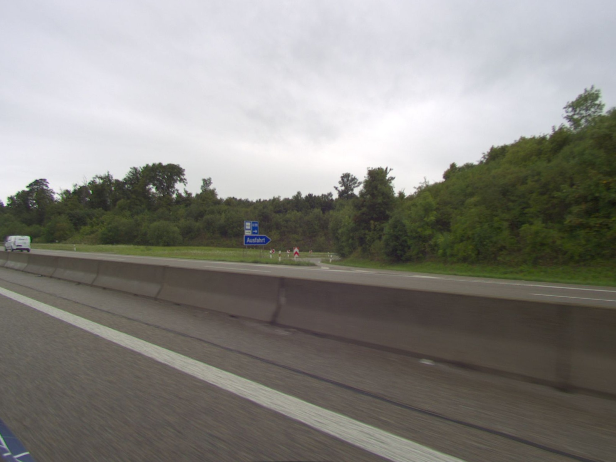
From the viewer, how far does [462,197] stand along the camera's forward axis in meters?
35.6

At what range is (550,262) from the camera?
82.3 ft

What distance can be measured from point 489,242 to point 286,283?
19.6 m

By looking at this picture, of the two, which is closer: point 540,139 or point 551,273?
point 551,273

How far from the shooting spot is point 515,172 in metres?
32.6

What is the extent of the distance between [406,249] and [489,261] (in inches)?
326

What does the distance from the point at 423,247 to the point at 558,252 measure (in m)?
10.7

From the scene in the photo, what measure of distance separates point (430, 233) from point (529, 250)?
29.3 feet

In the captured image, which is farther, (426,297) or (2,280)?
(2,280)

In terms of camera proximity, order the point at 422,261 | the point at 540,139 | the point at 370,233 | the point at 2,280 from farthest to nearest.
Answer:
the point at 370,233, the point at 540,139, the point at 422,261, the point at 2,280

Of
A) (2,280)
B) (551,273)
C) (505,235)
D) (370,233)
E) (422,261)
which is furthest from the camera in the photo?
(370,233)

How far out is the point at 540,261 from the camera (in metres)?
25.5

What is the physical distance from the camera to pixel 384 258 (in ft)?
121

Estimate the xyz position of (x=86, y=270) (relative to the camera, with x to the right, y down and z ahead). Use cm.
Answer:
(-712, 123, 1214)

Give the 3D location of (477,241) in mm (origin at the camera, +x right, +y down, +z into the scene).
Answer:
(12517, 740, 28753)

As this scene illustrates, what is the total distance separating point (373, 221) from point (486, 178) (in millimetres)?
14606

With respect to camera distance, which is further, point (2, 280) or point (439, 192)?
point (439, 192)

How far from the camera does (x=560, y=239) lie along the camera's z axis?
81.0 ft

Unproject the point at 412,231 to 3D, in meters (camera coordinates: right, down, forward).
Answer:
(9.34, 0.03, 34.51)

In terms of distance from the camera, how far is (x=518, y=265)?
26.3 metres

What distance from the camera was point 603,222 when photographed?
23.9m

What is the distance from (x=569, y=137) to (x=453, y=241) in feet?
51.5

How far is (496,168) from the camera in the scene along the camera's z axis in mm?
37714
